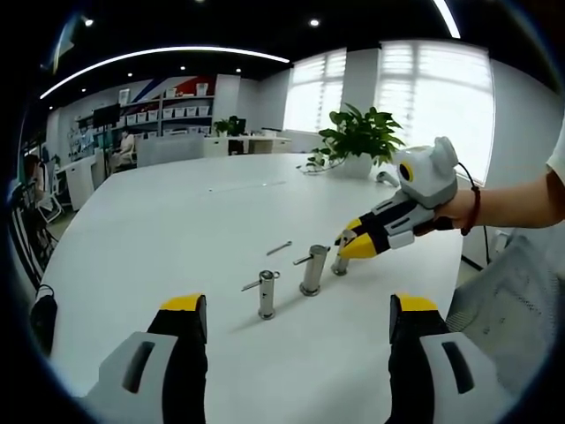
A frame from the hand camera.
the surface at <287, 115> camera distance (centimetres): 389
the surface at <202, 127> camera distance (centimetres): 416
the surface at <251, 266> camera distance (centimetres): 25
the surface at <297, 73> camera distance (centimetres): 337
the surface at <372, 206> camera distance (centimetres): 53
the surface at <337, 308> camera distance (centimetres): 20
